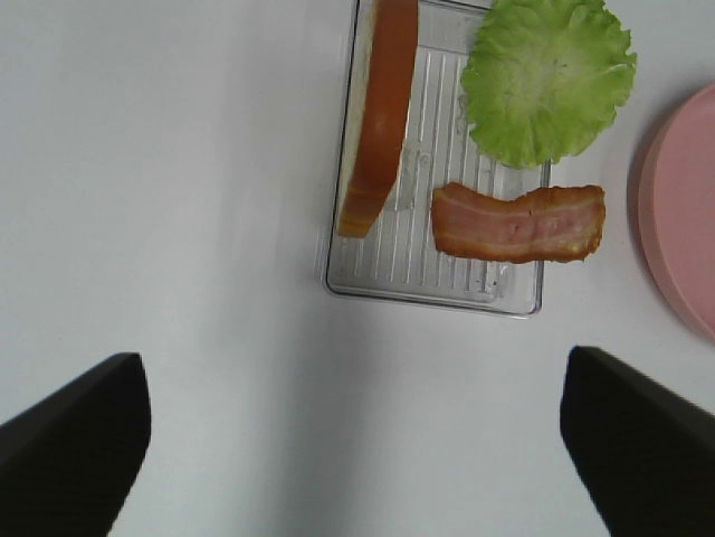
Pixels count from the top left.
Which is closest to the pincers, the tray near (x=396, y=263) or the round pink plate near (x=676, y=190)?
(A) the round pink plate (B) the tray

B

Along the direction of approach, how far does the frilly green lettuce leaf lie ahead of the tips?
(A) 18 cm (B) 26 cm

B

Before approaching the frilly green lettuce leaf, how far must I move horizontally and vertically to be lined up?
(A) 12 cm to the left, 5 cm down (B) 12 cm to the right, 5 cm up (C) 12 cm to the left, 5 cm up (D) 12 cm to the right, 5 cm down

B

